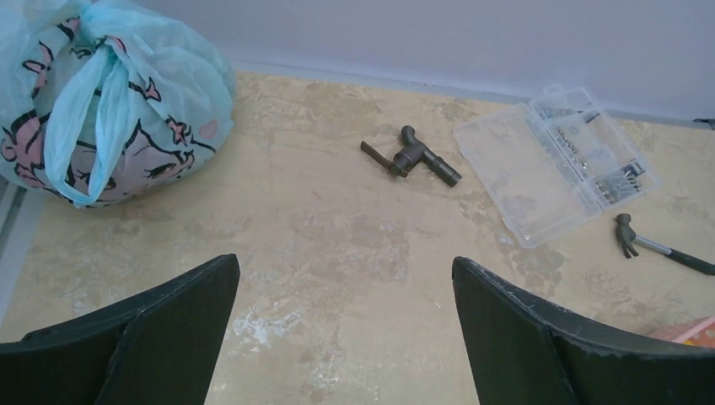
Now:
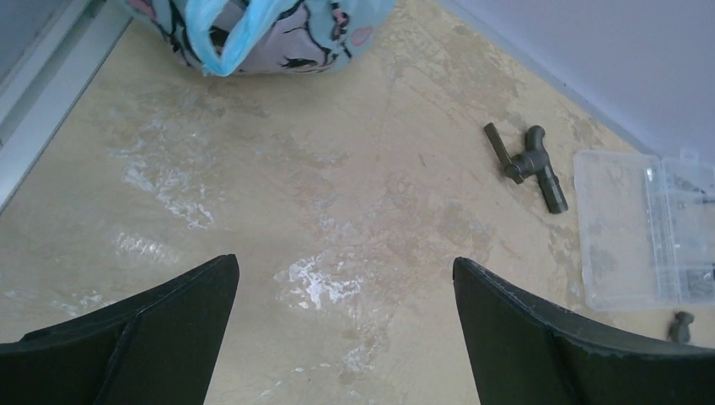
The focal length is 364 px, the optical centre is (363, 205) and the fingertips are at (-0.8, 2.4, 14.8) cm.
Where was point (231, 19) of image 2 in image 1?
[91, 163]
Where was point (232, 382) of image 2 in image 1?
out of view
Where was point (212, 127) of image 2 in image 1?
[132, 244]
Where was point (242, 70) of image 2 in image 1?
[125, 193]
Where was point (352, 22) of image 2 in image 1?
[190, 125]
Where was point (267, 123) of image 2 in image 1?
[176, 222]
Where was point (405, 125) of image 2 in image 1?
[292, 175]
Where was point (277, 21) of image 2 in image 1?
[125, 150]
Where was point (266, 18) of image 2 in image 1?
[111, 151]
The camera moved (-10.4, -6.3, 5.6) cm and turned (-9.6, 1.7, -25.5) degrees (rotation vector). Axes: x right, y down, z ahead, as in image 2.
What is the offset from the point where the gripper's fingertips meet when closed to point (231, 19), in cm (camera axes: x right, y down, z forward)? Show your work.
In image 1: (91, 163)
Lens distortion: small
With the camera's turn undone = (91, 163) rotated by (9.6, -1.7, 25.5) degrees = (119, -28)
Disparity in x = 119 - 231 = -112 px
Pixels from centre = 119 - 363 = -244 px
Depth = (focal length × move right - pixels from centre × move ahead) / disparity = (364 × (-10.4) - (-244) × 5.6) / (-112) = (-3785.6 - (-1366.4)) / (-112) = -2419.2 / (-112) = 21.6 cm
Right of the camera ≈ -7.9 cm
Down from the camera ≈ -11.2 cm
From the fingertips = (right, down, depth) - fingertips = (-7.9, -11.2, 21.6) - (-0.8, 2.4, 14.8) = (-7.1, -13.6, 6.8) cm
Between the fingers? no
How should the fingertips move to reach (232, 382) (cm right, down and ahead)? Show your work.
In image 1: out of view, so can't triangulate
Depth ≈ 28.0 cm
Right of the camera ≈ -10.2 cm
Down from the camera ≈ 13.8 cm
From the fingertips = (right, down, depth) - fingertips = (-10.2, 13.8, 28.0) - (-0.8, 2.4, 14.8) = (-9.4, 11.4, 13.2) cm
Between the fingers? no
